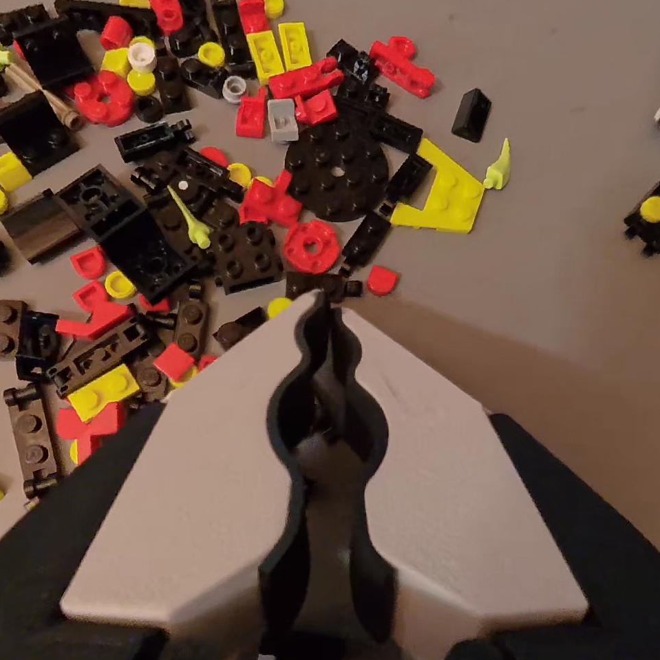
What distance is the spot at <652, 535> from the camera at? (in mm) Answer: 156 mm
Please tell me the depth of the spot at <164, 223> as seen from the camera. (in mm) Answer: 159 mm
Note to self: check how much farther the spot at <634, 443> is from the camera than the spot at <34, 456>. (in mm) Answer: 25 mm
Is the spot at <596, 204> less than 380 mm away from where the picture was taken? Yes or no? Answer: yes
